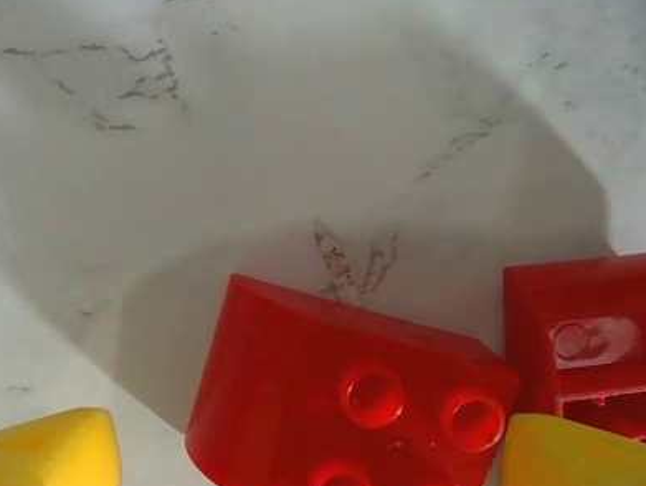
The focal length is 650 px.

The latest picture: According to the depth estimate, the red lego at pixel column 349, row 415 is 9.5 centimeters from the camera.
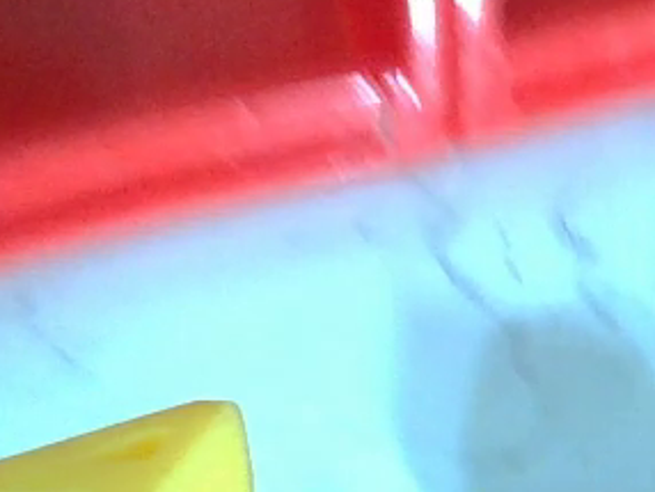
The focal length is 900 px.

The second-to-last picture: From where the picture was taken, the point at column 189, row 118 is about 10.8 centimeters away.
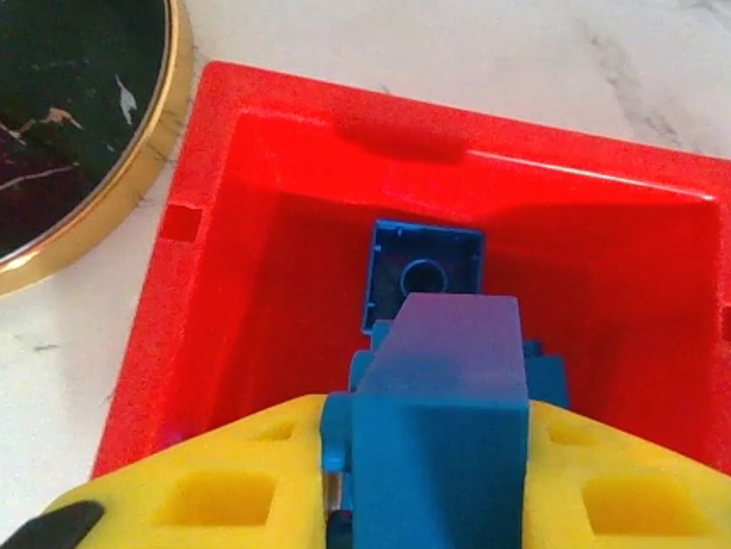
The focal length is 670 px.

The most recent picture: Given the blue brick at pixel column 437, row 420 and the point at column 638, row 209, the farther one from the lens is the point at column 638, row 209.
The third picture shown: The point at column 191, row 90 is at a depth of 21.9 centimeters.
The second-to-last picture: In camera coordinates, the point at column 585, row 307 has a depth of 24.5 centimeters.
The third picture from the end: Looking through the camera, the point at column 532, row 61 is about 11.4 centimeters away.
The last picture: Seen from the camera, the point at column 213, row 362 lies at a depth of 15.6 centimeters.
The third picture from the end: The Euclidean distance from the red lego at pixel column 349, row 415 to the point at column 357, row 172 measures 4.2 centimeters.
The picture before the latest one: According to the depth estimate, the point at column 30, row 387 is 23.2 centimeters from the camera.
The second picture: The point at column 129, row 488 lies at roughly 7.7 centimeters from the camera.
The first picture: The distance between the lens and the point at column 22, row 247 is 10.8 centimeters.
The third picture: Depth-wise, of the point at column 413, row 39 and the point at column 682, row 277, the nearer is the point at column 682, row 277.
